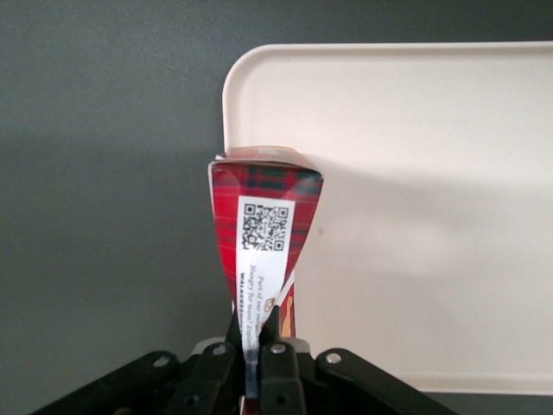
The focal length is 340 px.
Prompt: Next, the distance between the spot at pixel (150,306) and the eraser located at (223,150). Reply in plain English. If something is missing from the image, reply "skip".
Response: skip

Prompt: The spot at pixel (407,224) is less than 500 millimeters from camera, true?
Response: Yes.

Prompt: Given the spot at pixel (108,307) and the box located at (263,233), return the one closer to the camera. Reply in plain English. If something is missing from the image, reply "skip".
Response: The box located at (263,233) is nearer the lens.

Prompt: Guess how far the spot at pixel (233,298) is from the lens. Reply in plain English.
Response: The depth is 128 millimeters.

